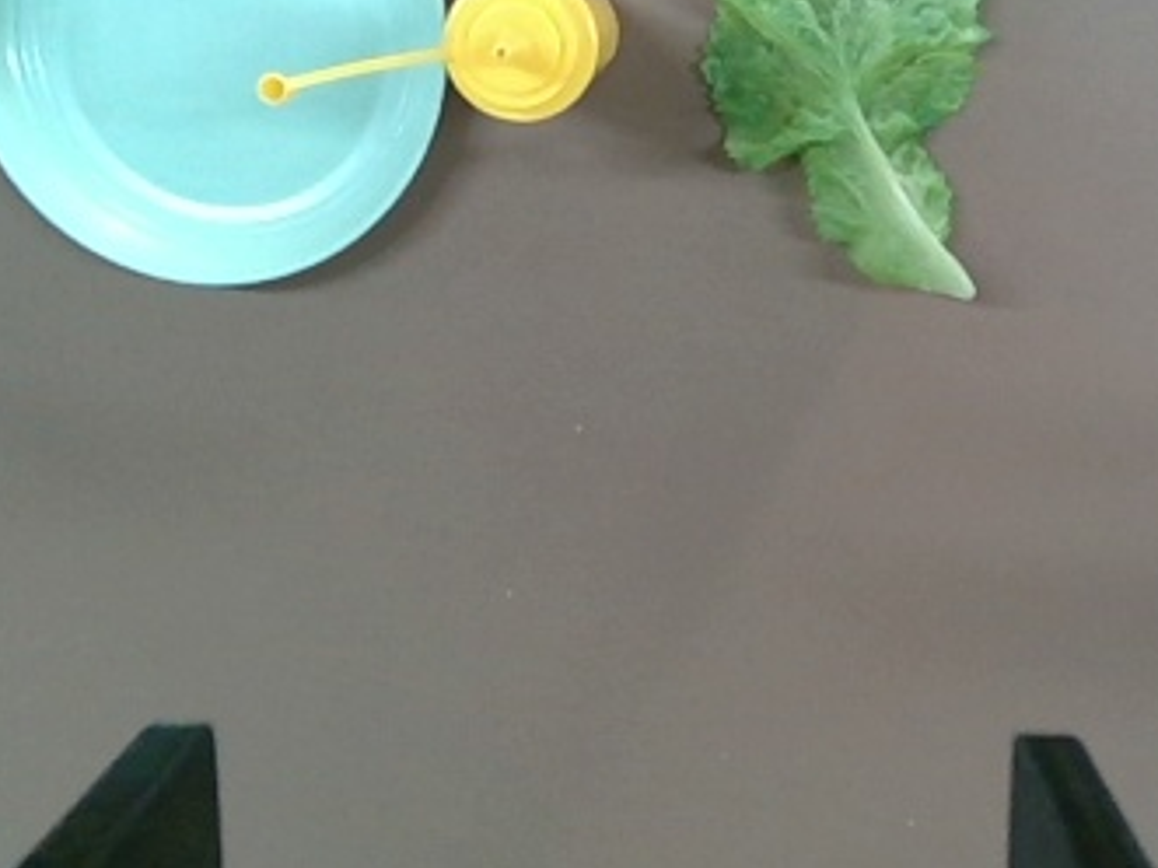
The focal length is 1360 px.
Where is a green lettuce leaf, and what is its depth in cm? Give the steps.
Position in the image: (841, 40)
Endpoints: (707, 80), (965, 94)
Size in the image = sqrt((965 - 707)^2 + (94 - 80)^2) = 258 px
Actual size: about 10.5 cm
Distance = focal length * actual size / size in the image = 1360 * 10.5 / 258 = 55.3 cm
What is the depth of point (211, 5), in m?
0.552
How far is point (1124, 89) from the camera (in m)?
0.553
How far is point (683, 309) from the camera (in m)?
0.575
